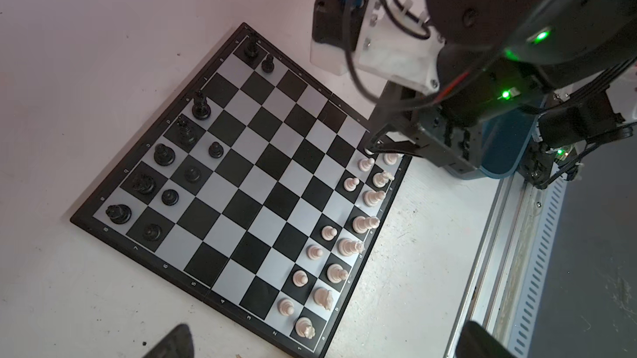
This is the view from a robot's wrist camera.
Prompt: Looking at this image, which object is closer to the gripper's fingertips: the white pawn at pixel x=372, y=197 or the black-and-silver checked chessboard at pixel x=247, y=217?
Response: The black-and-silver checked chessboard.

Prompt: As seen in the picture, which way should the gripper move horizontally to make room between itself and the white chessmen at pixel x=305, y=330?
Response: Right.

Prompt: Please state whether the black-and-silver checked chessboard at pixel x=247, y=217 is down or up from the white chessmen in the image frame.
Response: Up.

